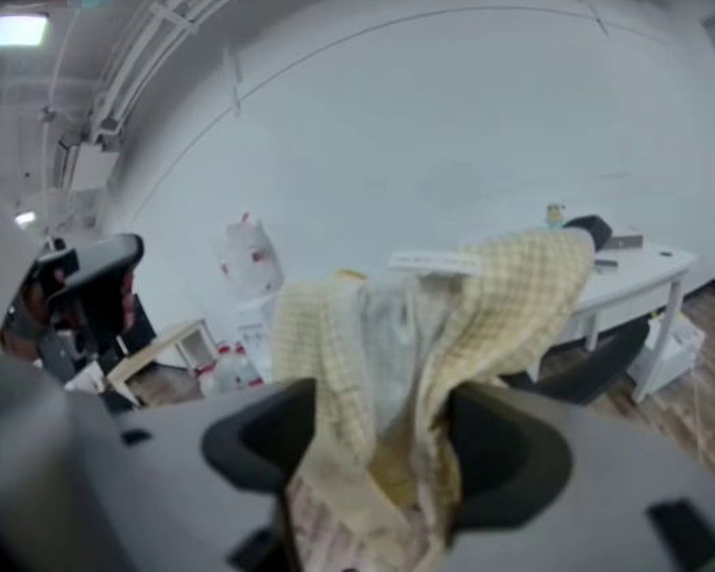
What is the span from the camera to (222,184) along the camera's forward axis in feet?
4.038

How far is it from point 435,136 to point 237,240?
1.200 meters

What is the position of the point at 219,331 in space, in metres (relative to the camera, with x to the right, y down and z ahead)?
(-1.325, 0.440, 1.780)

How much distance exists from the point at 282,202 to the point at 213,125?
89.1 cm

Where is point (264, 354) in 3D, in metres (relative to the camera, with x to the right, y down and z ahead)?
(-0.602, 0.444, 1.248)

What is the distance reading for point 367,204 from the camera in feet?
3.348

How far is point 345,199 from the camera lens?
1042mm

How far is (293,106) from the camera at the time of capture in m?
0.925

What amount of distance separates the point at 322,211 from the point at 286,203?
24.1 cm

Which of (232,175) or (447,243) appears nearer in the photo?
(447,243)

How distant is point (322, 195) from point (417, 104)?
26.88 inches

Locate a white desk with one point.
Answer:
[631,279]

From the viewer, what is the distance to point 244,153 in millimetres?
1106

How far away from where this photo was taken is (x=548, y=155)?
0.648 metres

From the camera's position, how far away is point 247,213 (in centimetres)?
116.9

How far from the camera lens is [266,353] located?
123.9cm

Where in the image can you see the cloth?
(481, 293)

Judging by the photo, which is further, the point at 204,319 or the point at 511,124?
the point at 204,319

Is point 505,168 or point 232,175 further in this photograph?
point 232,175
